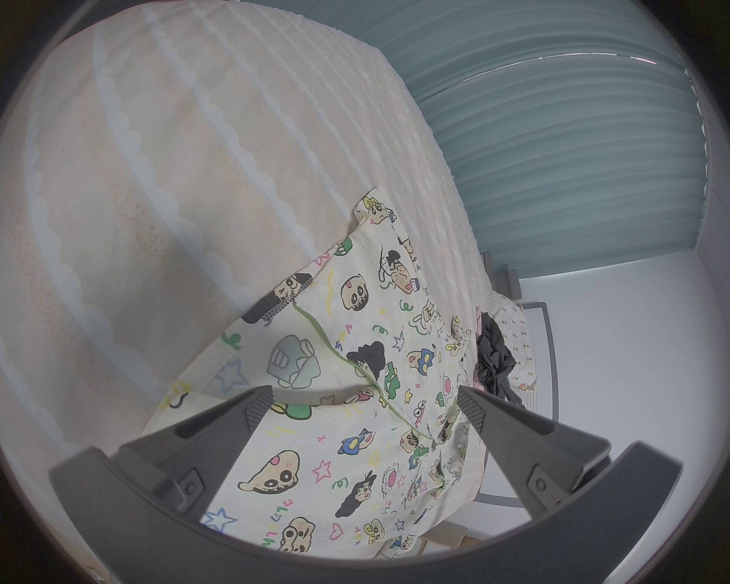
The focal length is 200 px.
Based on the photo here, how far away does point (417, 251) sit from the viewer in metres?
0.35

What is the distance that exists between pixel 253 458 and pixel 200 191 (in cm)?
18.1

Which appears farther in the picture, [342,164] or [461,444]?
[461,444]

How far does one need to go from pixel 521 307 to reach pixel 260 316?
188.2 centimetres

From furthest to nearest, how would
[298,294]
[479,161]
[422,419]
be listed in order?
1. [479,161]
2. [422,419]
3. [298,294]

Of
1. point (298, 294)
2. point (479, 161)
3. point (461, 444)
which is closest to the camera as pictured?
point (298, 294)

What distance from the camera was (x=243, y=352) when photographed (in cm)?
11.2

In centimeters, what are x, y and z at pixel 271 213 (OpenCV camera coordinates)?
(-7.4, -6.2, 14.3)

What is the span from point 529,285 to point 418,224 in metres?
1.79

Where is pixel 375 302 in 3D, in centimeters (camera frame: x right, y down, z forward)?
(1.3, 1.2, 22.4)

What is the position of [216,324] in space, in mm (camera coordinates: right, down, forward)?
(-91, 20, 104)

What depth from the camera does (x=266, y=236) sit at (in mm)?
138

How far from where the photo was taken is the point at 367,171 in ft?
0.85

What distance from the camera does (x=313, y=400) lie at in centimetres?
14.4

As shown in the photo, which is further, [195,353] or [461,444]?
[461,444]

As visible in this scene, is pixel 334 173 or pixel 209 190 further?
pixel 334 173

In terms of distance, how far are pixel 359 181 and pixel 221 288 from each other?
0.705 ft

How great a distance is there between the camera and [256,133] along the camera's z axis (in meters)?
0.13

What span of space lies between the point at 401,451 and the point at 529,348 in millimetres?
1411

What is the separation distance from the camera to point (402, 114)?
465 millimetres

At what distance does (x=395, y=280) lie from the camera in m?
0.27

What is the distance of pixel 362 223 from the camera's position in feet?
0.67

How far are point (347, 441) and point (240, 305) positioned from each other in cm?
15.8
